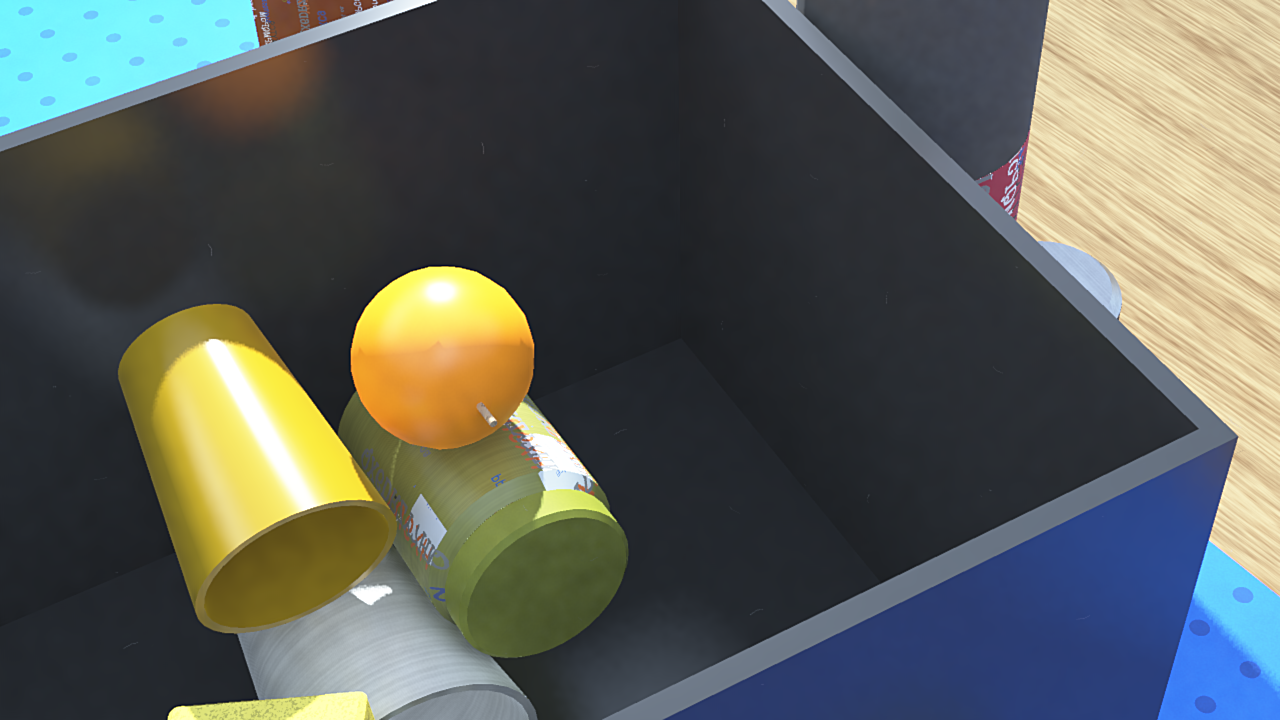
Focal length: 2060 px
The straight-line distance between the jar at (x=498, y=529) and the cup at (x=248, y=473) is 3.3 in.
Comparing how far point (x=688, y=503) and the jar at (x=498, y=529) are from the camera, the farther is point (x=688, y=503).
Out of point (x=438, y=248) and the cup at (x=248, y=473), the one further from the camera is point (x=438, y=248).
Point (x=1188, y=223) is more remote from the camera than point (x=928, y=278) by 59.4 in.
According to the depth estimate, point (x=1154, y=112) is 90.9 in from the camera.
